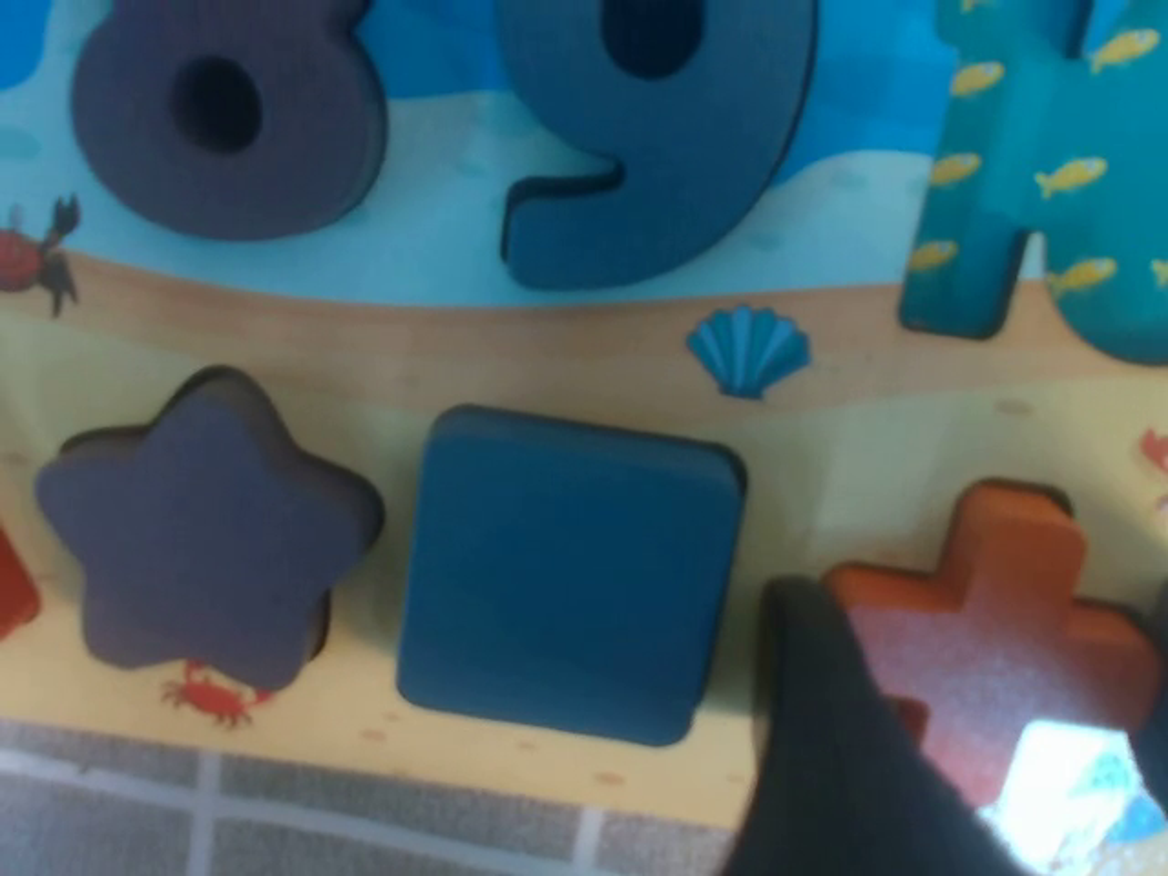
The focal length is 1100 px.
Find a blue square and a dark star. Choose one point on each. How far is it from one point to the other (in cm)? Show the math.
Blue square: pixel (568, 575), depth ≈ 11.4 cm
Dark star: pixel (203, 530), depth ≈ 11.5 cm
Difference across the image ≈ 3.8 cm
Depth difference = 11.5 - 11.4 = 0.1 cm
Straight-line distance = sqrt(difference across the image^2 + depth difference^2) = sqrt(3.8^2 + 0.1^2) = 3.8 cm
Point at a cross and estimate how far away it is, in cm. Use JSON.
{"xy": [995, 603], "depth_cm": 11.5}
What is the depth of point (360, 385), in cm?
11.6
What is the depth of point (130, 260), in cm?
11.3
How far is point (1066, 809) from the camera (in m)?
0.129
